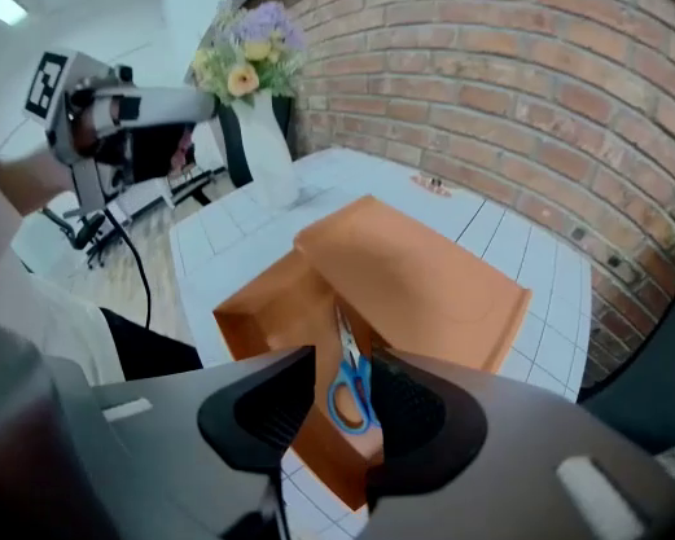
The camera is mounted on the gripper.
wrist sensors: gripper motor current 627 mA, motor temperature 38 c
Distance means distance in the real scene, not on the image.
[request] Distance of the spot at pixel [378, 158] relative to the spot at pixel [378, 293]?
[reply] About 502 millimeters, straight-line.
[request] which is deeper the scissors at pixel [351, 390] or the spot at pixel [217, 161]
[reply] I'd go with the spot at pixel [217, 161].
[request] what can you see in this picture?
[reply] there's an orange box with its lid partly off, blue-handled scissors, a white vase of flowers, a table, a brick wall and some gripper parts.
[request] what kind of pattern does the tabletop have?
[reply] a grid of dark lines
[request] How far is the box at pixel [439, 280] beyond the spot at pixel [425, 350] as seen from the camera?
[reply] It's 35 millimeters deeper.
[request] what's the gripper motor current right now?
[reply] the gripper motor current is 627 mA.
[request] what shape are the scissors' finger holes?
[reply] they're rounded, oval loops.
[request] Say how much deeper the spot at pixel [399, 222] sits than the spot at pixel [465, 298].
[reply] The spot at pixel [399, 222] sits 69 millimeters further back.
